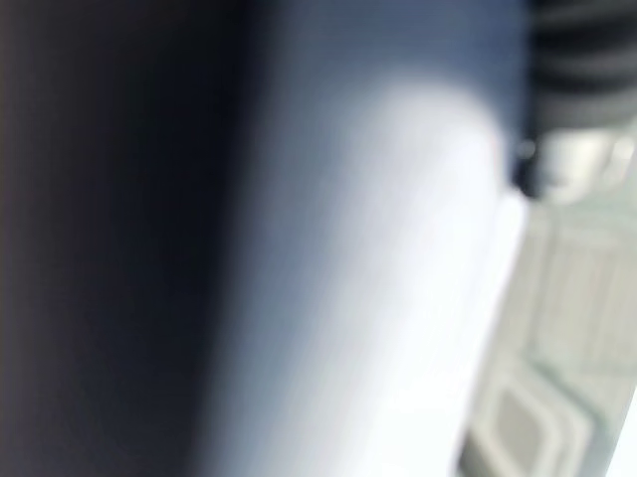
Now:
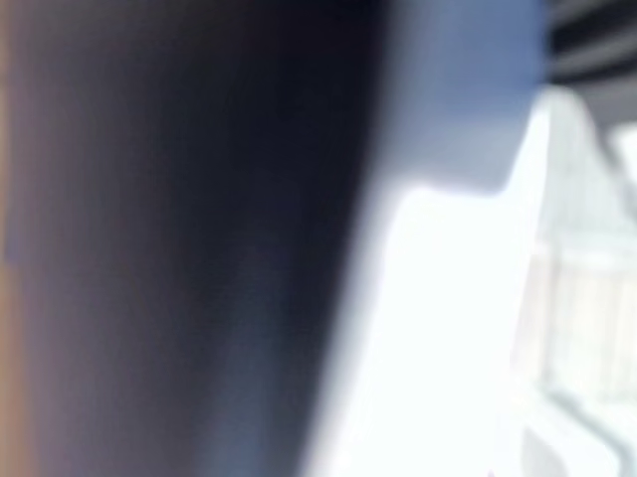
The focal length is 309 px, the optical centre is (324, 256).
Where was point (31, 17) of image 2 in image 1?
out of view
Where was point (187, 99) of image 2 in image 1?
out of view
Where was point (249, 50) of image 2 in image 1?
out of view
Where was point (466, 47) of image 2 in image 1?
out of view
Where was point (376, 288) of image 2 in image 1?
[424, 238]
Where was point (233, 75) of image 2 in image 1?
out of view
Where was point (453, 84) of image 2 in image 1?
out of view
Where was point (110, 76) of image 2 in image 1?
out of view
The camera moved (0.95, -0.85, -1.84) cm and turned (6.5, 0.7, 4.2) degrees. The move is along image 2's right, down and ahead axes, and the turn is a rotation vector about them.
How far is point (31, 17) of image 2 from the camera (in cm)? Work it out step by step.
In image 1: out of view, so can't triangulate
Estimated depth: about 7.4 cm
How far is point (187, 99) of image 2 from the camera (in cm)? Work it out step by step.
In image 1: out of view, so can't triangulate
Estimated depth: about 8.3 cm
